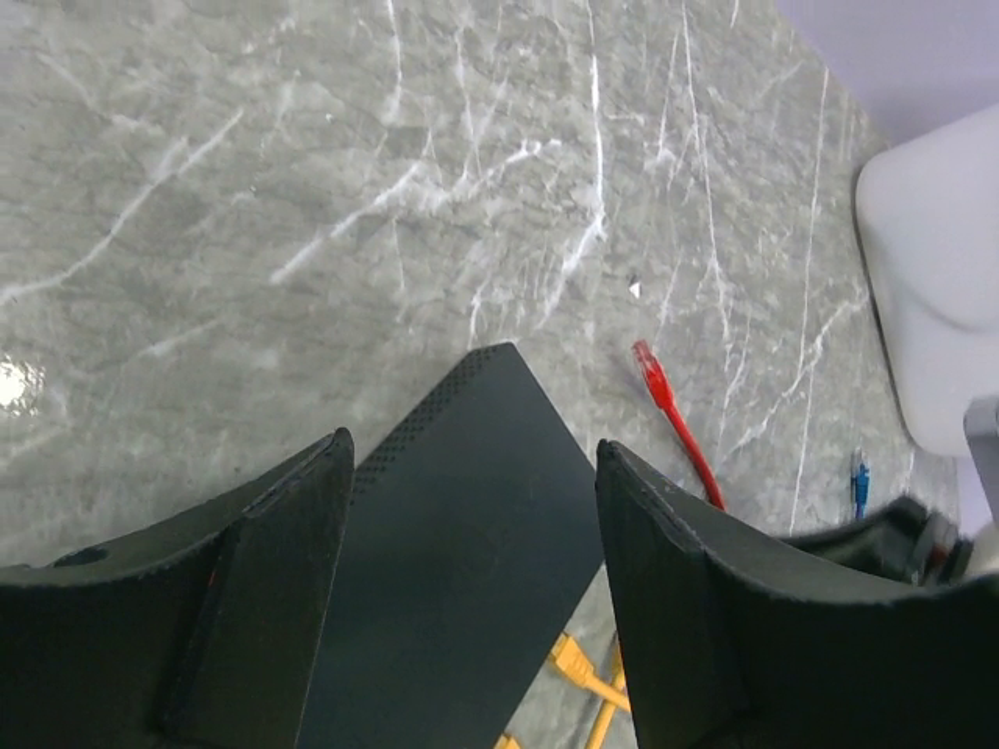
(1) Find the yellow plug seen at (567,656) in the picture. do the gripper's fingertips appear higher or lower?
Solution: higher
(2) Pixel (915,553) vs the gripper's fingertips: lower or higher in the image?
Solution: lower
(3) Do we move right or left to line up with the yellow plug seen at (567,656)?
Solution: right
